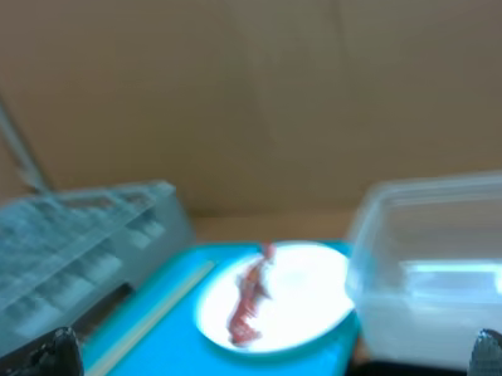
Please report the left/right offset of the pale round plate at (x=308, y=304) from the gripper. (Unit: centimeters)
My estimate is 3.7 centimeters right.
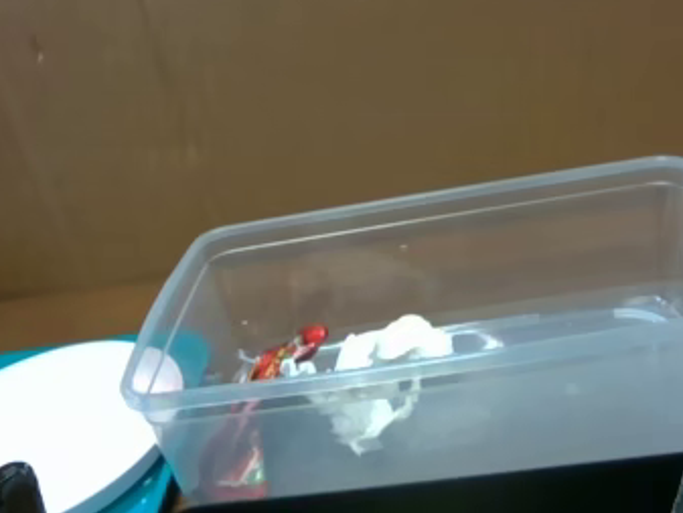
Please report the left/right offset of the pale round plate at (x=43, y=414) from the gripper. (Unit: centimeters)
My estimate is 21.6 centimeters left.
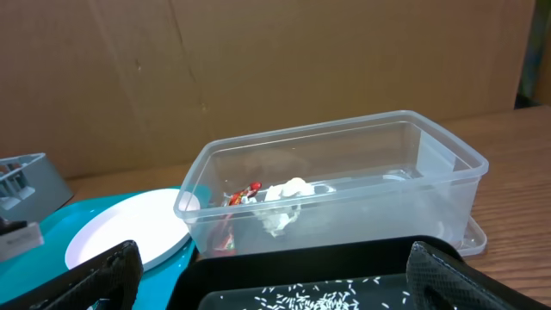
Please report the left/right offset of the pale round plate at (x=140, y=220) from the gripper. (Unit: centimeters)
My estimate is 21.6 centimeters left.
